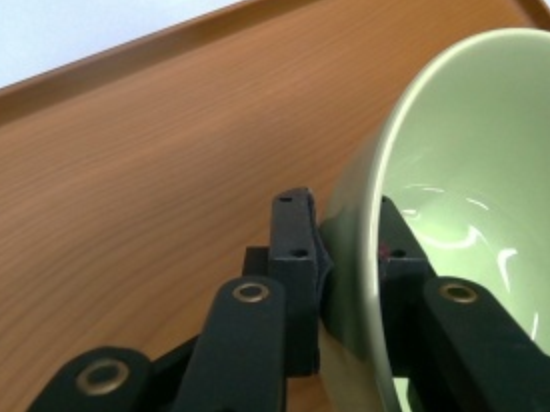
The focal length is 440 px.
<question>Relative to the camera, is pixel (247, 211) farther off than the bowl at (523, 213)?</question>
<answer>yes</answer>
